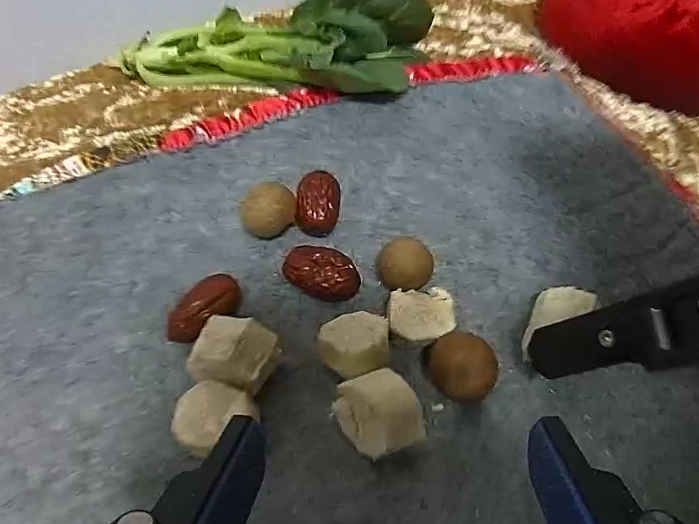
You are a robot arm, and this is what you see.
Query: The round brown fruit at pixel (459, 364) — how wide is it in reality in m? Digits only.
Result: 0.025
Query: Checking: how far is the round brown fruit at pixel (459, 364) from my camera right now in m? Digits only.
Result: 0.166
